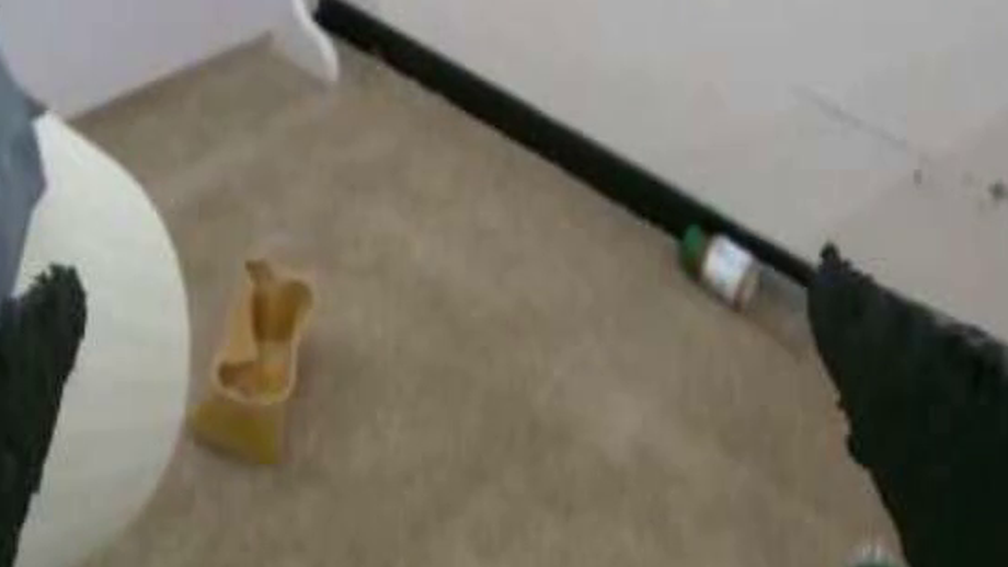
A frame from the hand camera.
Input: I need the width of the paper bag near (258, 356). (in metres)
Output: 0.075 m
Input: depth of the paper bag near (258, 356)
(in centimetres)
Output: 86.1 cm
